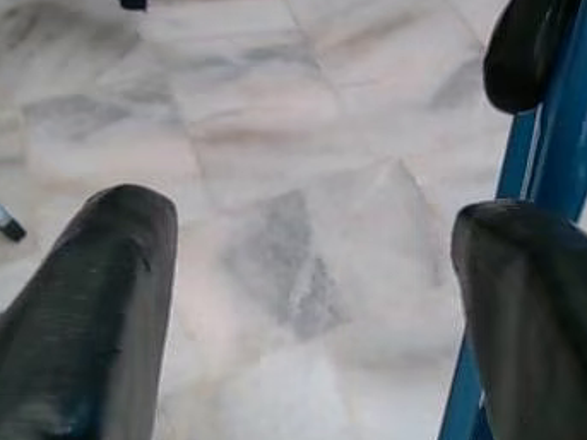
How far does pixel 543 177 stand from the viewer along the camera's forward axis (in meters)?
0.14

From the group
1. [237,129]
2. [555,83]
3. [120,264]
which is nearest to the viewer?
[120,264]

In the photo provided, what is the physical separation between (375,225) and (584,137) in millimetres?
933

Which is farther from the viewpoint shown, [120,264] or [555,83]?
[555,83]

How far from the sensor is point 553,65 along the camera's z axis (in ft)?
0.48

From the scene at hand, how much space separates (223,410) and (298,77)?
63.2 cm

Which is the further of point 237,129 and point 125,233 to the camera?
point 237,129

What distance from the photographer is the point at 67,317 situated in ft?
0.21

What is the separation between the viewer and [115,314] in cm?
6.6

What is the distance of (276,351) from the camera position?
3.093 ft

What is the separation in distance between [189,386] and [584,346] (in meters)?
0.89

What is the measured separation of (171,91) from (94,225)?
1.20m

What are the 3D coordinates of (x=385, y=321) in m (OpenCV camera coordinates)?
(0.127, 0.137, 0.972)

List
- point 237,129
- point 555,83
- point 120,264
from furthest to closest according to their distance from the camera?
point 237,129 → point 555,83 → point 120,264

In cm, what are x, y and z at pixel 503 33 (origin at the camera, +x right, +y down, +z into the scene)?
(4.7, -4.2, 15.5)

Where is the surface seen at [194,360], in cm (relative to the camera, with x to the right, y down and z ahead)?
(-13.3, 18.6, 93.5)

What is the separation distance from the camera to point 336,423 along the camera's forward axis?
88.7 cm

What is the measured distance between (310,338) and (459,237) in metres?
0.86

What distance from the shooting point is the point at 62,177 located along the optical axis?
1.12m

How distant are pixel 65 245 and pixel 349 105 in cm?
117.0

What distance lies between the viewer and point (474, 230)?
0.315ft

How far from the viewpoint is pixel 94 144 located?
45.79 inches

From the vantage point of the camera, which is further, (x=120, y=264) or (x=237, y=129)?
(x=237, y=129)
